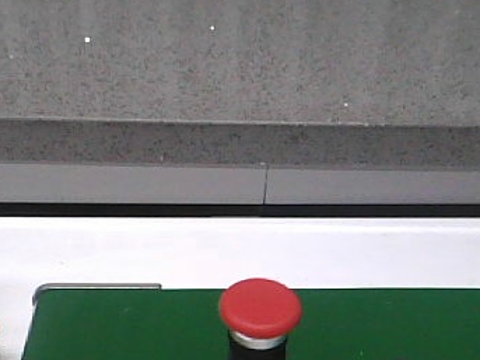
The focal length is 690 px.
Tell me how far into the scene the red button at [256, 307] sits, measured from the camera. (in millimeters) 319
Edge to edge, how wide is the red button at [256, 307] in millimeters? 38
